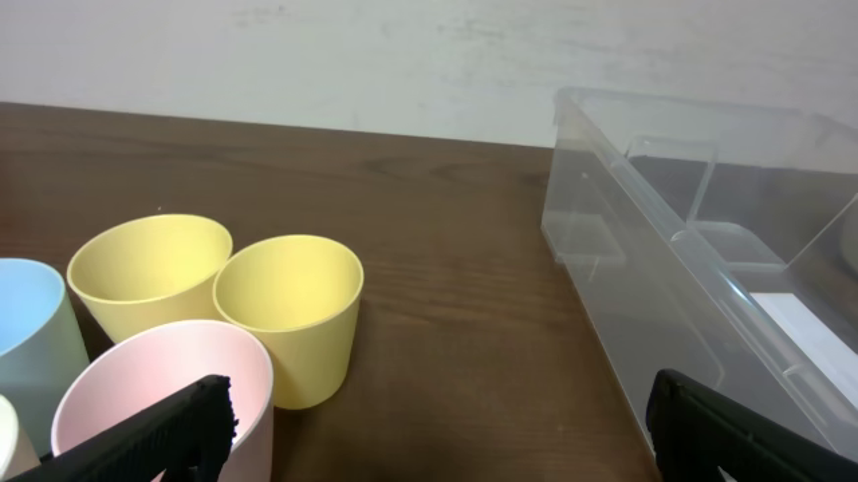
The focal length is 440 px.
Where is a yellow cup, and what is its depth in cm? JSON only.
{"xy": [290, 281], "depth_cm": 27.4}
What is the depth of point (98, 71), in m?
0.546
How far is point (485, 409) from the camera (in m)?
0.278
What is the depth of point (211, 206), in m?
0.423
